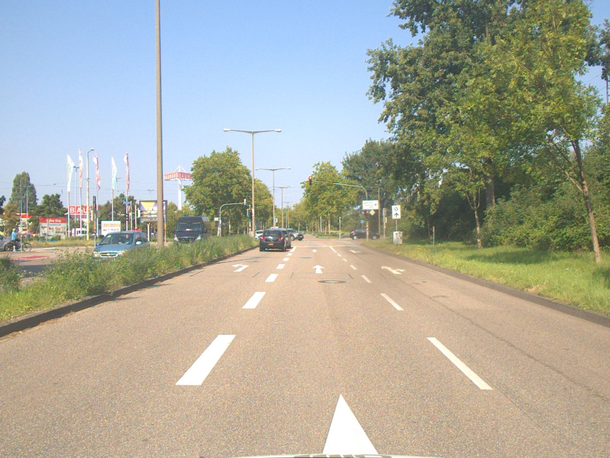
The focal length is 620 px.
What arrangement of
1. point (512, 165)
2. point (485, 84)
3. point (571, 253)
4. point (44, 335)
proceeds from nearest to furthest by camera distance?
1. point (44, 335)
2. point (485, 84)
3. point (512, 165)
4. point (571, 253)

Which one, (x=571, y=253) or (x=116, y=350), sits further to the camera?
(x=571, y=253)

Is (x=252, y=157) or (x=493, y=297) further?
(x=252, y=157)

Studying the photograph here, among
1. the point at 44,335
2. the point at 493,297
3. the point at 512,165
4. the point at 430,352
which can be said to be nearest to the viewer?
the point at 430,352

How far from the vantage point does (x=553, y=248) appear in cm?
2788

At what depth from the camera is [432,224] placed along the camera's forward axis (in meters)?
53.6

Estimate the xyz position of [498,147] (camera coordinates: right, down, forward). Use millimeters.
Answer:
(6155, -2468, 19535)

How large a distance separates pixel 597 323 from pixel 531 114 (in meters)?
9.25

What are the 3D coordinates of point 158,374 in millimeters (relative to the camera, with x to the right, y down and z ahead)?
(-1529, 1446, 6459)

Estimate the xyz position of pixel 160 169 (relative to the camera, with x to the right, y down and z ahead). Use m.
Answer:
(-4.99, -1.97, 21.30)

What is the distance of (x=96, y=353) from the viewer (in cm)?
745

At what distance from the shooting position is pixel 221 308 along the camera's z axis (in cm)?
1173

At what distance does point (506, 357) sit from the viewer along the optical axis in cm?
749

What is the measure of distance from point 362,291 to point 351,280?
3214mm

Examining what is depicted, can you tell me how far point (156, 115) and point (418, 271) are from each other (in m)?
10.8

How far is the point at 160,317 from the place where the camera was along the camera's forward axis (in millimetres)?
10480

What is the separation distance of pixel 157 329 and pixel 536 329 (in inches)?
228

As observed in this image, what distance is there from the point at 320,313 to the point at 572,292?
16.7 ft

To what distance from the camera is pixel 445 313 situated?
447 inches

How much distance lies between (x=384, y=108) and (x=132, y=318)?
32.3 metres

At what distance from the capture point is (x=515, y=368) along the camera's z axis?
7.01 metres

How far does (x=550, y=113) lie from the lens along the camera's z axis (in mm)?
17340

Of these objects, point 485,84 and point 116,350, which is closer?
point 116,350
